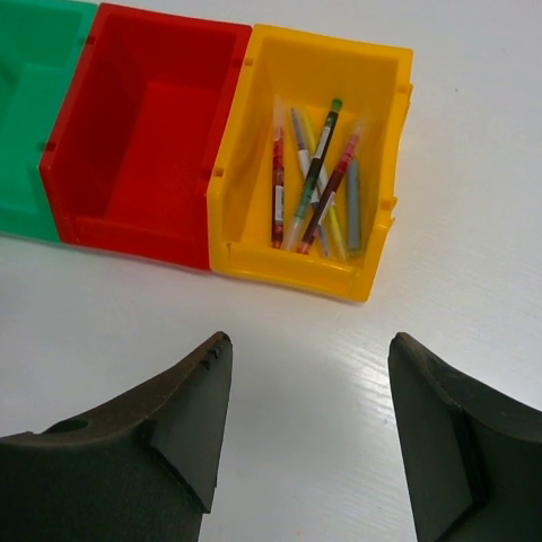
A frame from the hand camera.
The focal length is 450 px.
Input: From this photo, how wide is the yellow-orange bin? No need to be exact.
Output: 12 cm
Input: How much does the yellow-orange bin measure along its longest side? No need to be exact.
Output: 18 cm
